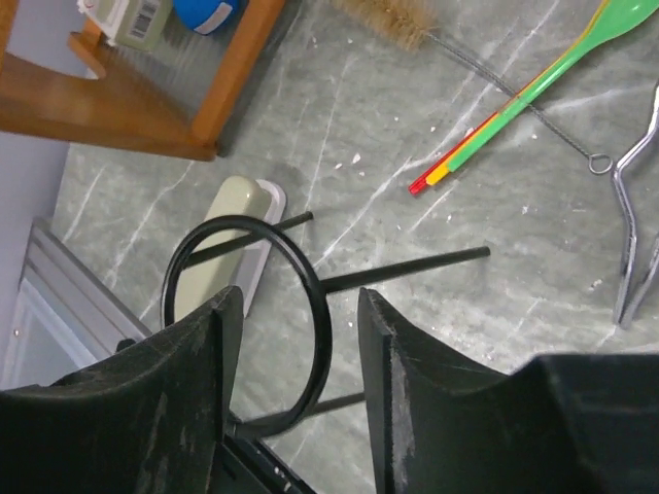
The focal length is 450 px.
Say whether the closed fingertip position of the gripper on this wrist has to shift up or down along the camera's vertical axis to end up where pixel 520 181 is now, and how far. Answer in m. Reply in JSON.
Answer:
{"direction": "up", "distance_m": 0.051}

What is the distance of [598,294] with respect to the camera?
210mm

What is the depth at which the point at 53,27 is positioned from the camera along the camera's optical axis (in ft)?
1.342

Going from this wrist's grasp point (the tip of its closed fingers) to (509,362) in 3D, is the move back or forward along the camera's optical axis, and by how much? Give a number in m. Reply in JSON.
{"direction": "forward", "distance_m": 0.083}

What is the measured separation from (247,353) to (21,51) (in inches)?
13.77

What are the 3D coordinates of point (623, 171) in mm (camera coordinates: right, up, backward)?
(132, 34, -203)

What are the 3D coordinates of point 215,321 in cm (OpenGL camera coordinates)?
(-2.9, -1.9, -11.5)

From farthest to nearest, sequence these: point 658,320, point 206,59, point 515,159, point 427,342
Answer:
1. point 206,59
2. point 515,159
3. point 658,320
4. point 427,342

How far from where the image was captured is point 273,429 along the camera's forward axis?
155mm

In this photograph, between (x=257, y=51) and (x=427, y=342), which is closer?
(x=427, y=342)

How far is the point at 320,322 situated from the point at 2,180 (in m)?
0.452

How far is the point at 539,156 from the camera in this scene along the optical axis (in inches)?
8.69

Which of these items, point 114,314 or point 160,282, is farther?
point 114,314

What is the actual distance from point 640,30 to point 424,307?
16.4cm

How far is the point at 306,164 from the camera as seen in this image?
0.292 m

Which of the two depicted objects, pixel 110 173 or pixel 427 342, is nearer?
pixel 427 342

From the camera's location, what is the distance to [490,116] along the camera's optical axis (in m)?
0.225

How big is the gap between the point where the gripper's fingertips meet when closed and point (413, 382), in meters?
0.081

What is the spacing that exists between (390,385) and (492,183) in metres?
0.180

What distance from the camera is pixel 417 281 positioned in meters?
0.256

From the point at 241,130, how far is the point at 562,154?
8.20 inches

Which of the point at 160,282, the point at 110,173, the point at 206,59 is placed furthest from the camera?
the point at 110,173

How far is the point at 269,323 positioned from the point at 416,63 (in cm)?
19.2

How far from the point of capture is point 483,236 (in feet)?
0.774

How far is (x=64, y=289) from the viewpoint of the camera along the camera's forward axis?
452 millimetres

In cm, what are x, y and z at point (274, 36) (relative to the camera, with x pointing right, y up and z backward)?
(-3.8, 14.3, -30.1)

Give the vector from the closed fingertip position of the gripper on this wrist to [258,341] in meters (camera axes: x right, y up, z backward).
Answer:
(-0.041, -0.050, -0.171)
